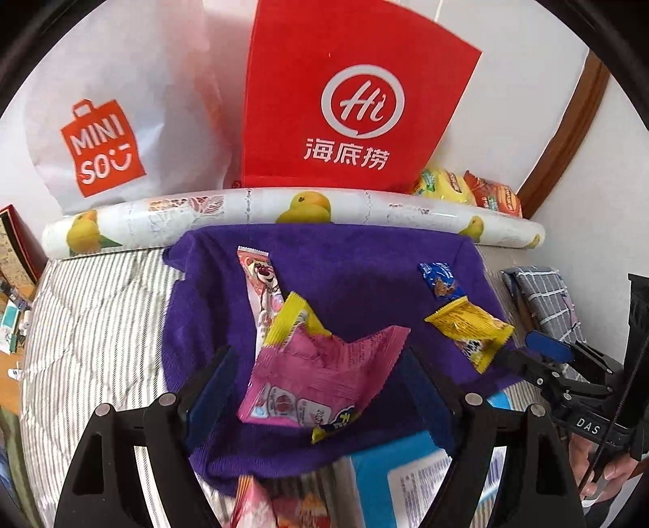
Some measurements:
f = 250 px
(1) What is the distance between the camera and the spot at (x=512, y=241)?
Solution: approx. 36.1 centimeters
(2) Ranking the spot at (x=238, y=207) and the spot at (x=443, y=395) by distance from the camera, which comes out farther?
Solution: the spot at (x=238, y=207)
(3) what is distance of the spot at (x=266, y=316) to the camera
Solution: approx. 19.9 centimeters
